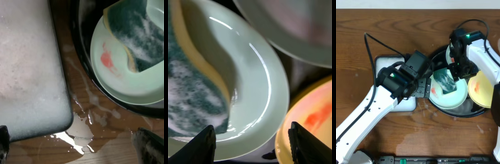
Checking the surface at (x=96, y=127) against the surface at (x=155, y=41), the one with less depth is the surface at (x=155, y=41).
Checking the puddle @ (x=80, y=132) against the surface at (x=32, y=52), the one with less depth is the surface at (x=32, y=52).
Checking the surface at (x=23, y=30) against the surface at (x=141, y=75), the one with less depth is the surface at (x=23, y=30).
